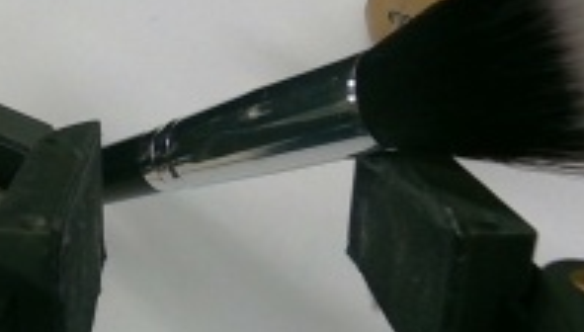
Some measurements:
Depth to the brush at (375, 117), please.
Roughly 0.081 meters.
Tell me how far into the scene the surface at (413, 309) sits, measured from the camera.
0.079 meters or so.
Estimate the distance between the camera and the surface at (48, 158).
It's roughly 0.086 meters from the lens.
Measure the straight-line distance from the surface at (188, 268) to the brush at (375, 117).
It comes to 0.174 meters.
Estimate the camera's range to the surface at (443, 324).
Roughly 0.072 meters from the viewpoint.
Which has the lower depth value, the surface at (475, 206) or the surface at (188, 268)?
Going with the surface at (475, 206).
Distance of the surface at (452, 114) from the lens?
I'd say 0.076 meters.
